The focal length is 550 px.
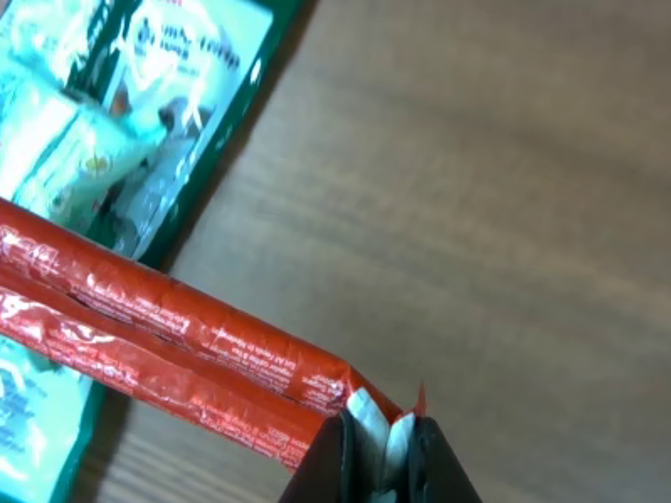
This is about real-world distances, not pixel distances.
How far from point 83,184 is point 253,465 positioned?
0.134 meters

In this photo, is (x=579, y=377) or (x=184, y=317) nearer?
(x=184, y=317)

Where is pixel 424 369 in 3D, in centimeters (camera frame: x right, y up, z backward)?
(3.8, -4.9, -22.6)

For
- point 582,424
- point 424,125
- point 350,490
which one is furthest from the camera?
point 424,125

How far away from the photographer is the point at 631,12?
0.221 meters

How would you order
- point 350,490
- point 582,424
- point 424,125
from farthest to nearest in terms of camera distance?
point 424,125 → point 582,424 → point 350,490

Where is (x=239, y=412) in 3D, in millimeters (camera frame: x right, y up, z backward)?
(-16, -28, -95)

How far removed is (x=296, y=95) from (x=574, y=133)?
0.123m

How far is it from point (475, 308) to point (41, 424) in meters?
0.192

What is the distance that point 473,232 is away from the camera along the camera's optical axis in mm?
227

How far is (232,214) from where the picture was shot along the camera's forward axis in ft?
0.824

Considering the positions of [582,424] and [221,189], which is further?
[221,189]

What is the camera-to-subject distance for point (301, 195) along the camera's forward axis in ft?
0.803

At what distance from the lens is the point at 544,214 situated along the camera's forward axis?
0.221m

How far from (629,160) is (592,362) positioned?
0.085 metres

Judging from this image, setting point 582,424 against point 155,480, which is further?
point 155,480

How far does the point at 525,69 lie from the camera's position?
0.228m

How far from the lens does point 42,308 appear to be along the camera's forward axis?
102 millimetres

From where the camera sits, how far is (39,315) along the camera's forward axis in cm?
10.2

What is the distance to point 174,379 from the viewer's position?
98mm

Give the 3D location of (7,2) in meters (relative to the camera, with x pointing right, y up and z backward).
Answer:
(-0.166, 0.127, -0.289)

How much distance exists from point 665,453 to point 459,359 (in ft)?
0.285

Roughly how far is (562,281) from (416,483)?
0.538 ft
